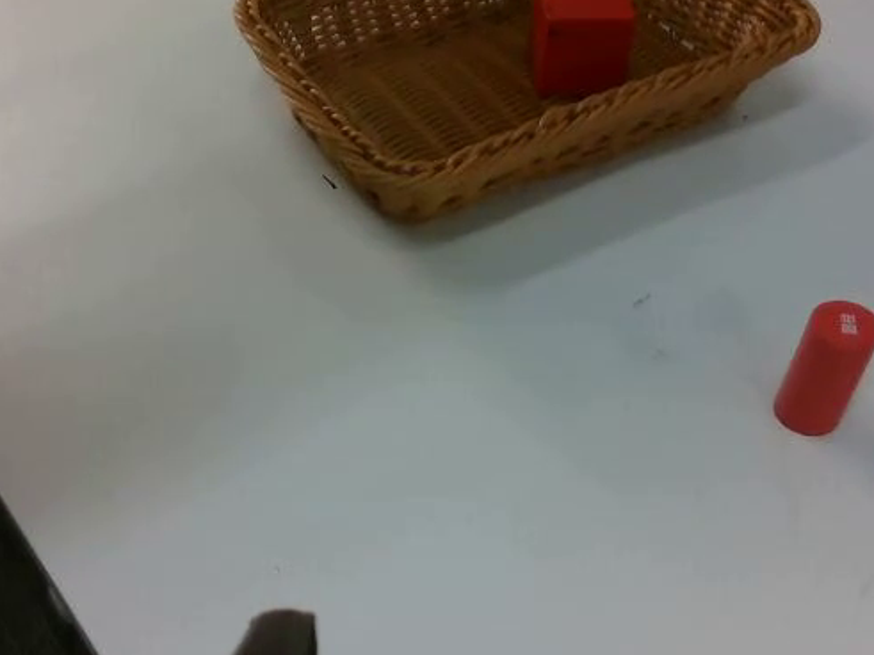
The cylinder measures 28 millimetres across.
Along its longest axis, the cylinder measures 64 millimetres.
Between the basket near (399, 173) and the cube near (581, 32), the distance is 155 millimetres.
The estimated depth of the basket from the camera is 522 millimetres.
